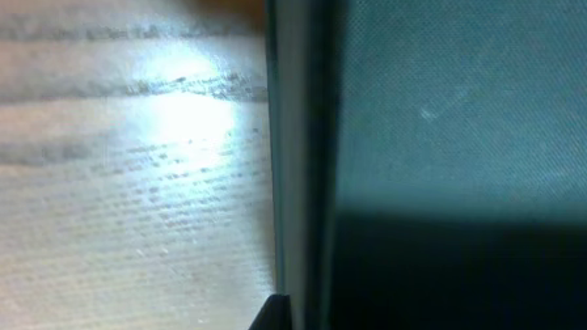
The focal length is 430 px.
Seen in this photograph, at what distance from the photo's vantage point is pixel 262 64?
0.107 meters

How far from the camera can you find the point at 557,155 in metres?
0.123

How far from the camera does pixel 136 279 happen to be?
152mm

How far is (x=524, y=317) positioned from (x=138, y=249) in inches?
5.64

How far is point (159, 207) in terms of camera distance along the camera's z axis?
133 mm

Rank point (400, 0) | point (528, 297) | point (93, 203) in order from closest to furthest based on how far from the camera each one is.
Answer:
1. point (400, 0)
2. point (93, 203)
3. point (528, 297)

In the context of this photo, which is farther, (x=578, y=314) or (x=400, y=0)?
(x=578, y=314)

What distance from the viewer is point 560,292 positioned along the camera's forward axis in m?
0.153

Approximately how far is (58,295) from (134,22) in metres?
0.110

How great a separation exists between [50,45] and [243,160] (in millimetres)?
56

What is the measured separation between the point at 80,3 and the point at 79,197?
59 millimetres

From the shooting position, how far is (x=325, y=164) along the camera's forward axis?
0.122 m

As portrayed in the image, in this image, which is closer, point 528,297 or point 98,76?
point 98,76

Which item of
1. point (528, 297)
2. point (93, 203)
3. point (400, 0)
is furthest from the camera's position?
point (528, 297)

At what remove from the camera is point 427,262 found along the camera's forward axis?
0.476ft

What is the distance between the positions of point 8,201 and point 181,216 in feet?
0.169

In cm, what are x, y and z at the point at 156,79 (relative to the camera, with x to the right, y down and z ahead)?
(-3.5, -2.2, 10.8)

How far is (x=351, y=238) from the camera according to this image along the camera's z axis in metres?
0.138

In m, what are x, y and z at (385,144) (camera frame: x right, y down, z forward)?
(0.026, -0.006, 0.119)

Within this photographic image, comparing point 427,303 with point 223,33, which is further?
point 427,303

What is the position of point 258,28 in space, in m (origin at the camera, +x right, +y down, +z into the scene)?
(-0.008, -0.033, 0.102)

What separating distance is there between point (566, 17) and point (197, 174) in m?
0.105

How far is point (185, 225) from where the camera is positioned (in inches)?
5.44
